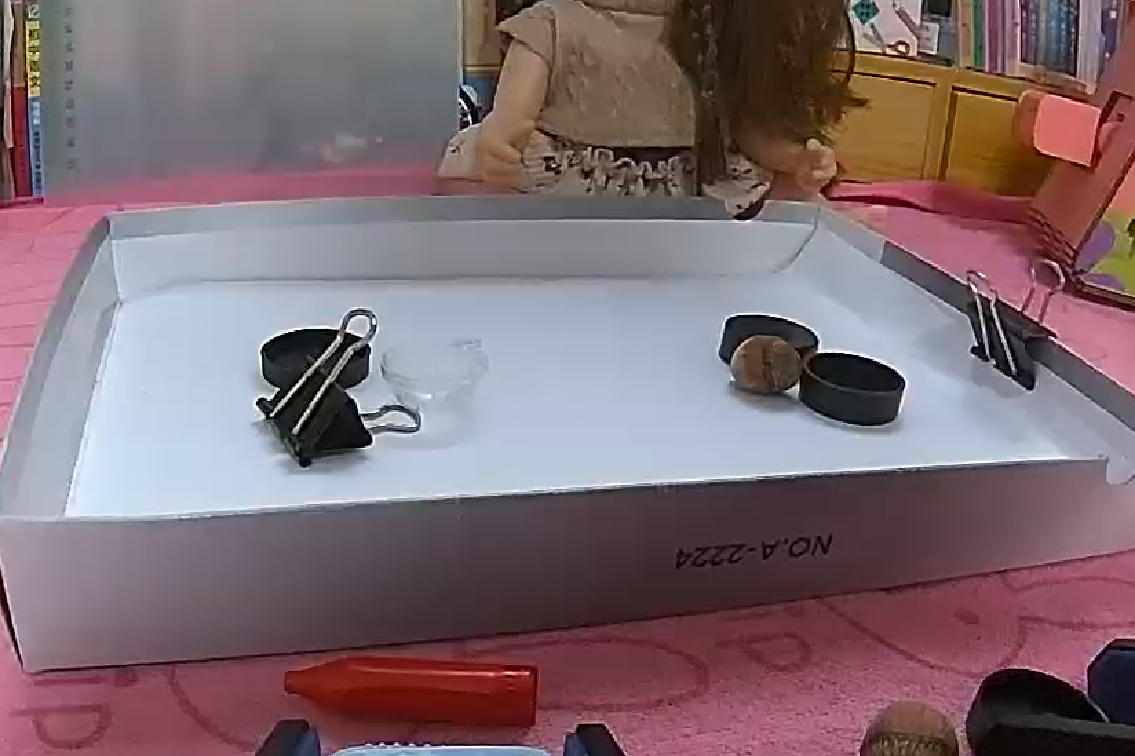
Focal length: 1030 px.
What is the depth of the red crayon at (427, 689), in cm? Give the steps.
Real size ≈ 4.6 cm
Edge pixels: (286, 678), (535, 699)
Size in the image = √((535 - 286)² + (699 - 678)²) = 250 px
Distance from the camera = focal length × real size / size in the image = 1030 × 4.6 / 250 = 19.0 cm
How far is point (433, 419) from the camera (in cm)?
29.4
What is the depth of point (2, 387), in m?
0.31
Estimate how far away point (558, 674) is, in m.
0.20
